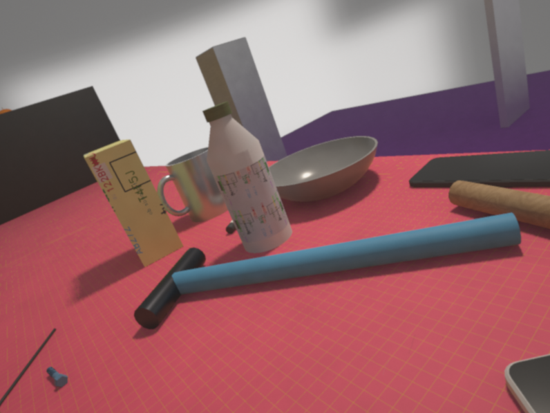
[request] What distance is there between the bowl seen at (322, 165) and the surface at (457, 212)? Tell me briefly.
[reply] Looks like 274 millimetres.
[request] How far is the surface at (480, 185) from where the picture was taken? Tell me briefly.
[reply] 333 millimetres.
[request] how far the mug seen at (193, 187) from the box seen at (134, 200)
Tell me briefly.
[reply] The distance is about 114 millimetres.
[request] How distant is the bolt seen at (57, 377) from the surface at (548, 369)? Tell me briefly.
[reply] About 362 millimetres.
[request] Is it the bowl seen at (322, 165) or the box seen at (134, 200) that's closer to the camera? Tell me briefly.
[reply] That's the box.
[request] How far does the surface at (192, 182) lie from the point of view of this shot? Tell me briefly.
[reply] The surface at (192, 182) sits about 577 millimetres away.
